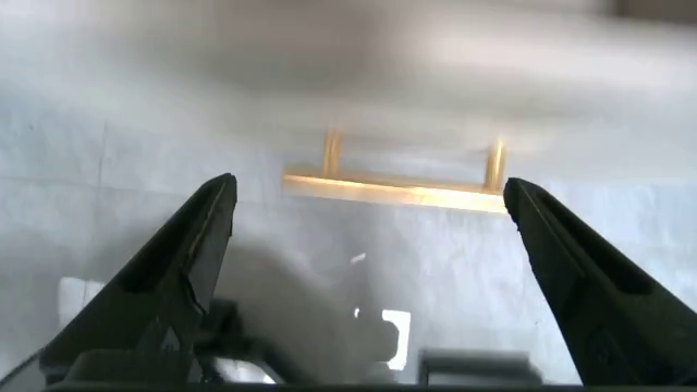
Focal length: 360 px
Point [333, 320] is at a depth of 66.3cm.
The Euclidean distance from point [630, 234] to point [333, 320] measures 56.0cm.
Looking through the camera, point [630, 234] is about 63.3cm away.
